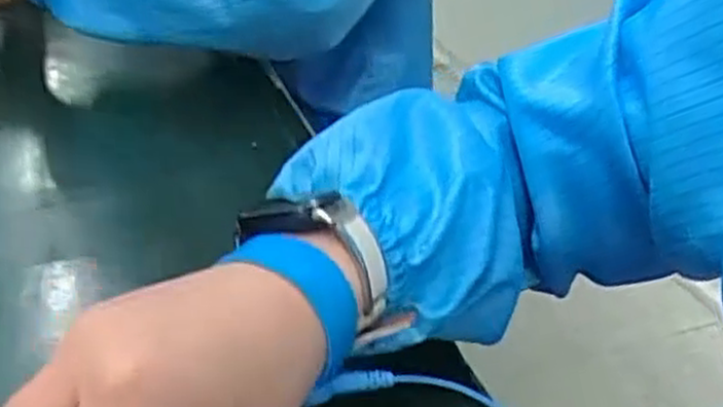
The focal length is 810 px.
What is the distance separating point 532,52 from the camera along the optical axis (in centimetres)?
36.1

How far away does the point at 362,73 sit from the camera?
71.9 centimetres

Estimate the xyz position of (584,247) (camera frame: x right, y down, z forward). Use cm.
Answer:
(9.6, 1.9, 35.2)

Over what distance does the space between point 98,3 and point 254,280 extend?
38.1 centimetres

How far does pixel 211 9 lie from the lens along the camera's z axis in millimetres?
560

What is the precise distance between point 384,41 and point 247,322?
0.487 m

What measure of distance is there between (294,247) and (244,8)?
314mm

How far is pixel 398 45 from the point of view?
721 millimetres

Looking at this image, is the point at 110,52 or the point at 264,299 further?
the point at 110,52

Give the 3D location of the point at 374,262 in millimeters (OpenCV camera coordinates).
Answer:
(5, 21, 287)

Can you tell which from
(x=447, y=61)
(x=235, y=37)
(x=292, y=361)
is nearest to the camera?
(x=292, y=361)

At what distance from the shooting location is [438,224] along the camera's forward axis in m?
0.304

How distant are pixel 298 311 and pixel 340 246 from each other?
3.1 cm

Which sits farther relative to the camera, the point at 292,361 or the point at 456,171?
the point at 456,171

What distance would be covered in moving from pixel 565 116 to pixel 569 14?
1.992 ft

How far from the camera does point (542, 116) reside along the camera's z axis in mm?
333

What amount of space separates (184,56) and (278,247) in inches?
14.71

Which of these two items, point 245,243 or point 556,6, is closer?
point 245,243

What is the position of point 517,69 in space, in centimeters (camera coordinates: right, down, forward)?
(6.9, -5.9, 35.6)

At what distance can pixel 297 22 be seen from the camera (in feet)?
1.882

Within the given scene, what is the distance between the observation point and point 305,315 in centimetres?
26.2

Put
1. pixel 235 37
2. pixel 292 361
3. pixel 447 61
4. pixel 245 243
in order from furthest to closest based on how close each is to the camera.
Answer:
pixel 447 61
pixel 235 37
pixel 245 243
pixel 292 361

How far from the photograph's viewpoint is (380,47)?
70.4 cm
